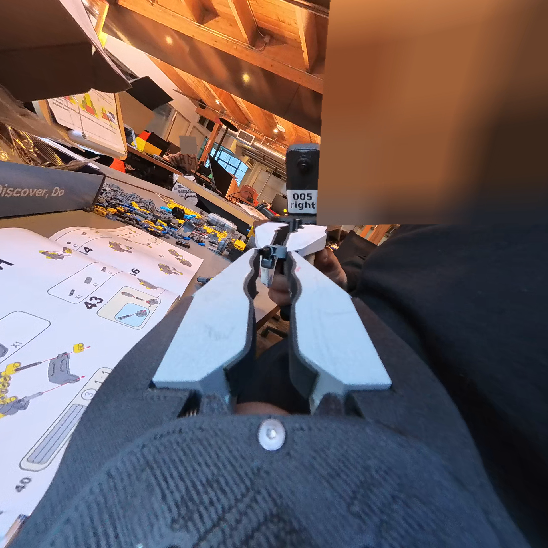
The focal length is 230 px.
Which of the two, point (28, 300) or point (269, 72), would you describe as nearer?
point (28, 300)

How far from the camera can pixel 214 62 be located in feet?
14.46

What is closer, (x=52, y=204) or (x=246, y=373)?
(x=246, y=373)

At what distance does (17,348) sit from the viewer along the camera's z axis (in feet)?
0.37

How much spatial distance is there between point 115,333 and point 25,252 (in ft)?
0.29

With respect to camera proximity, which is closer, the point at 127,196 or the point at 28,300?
the point at 28,300

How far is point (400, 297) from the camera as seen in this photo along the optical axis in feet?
0.66

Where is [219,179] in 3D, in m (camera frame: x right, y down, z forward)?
(-0.299, -0.514, 1.256)

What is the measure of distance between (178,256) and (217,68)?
5753 mm

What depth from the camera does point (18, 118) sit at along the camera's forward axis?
224mm

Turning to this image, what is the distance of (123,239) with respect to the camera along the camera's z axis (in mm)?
303

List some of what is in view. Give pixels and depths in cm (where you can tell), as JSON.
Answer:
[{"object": "open instruction booklet", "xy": [89, 296], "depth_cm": 15.7}, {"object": "black pin", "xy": [294, 227]}]

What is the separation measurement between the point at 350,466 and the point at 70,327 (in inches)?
6.31

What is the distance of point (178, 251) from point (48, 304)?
24.9cm

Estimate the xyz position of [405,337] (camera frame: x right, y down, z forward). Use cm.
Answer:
(10.3, 4.9, 17.9)

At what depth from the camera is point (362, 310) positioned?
8.8 cm

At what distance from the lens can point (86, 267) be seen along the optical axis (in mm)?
175

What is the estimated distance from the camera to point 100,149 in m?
0.57
